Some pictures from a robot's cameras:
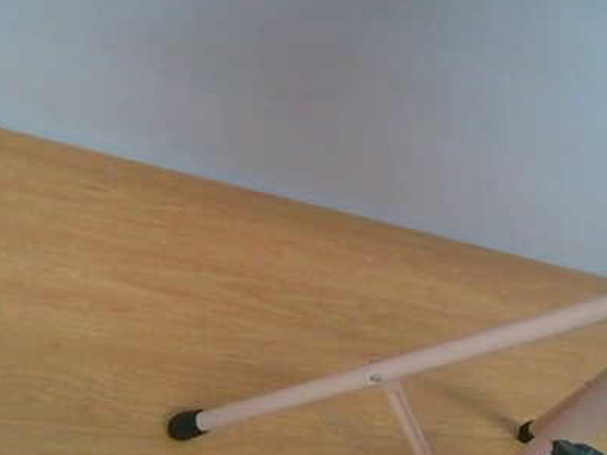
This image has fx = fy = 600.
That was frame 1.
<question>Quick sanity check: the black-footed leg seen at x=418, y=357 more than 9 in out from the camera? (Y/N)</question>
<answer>Y.</answer>
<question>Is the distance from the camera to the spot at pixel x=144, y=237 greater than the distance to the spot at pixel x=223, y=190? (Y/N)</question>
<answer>N.</answer>
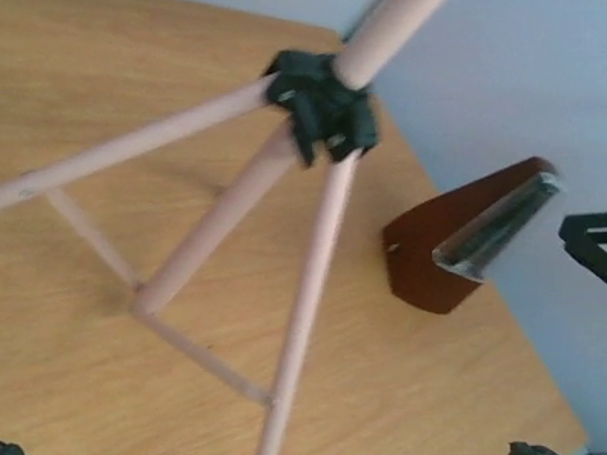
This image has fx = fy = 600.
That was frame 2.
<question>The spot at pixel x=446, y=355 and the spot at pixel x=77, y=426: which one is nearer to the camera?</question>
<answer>spot at pixel x=77, y=426</answer>
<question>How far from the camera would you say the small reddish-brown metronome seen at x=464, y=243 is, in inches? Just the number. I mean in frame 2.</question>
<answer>25.8</answer>
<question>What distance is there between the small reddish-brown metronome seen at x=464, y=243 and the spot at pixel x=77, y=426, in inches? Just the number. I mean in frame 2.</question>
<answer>17.1</answer>
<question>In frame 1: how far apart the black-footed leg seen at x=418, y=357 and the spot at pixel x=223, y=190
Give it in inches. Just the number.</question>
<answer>15.5</answer>
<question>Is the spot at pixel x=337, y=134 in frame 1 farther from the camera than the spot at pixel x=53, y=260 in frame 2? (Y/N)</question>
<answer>Y.</answer>
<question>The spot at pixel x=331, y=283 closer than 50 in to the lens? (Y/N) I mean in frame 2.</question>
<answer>Y.</answer>
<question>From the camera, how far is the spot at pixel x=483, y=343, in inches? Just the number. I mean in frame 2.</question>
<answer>29.3</answer>
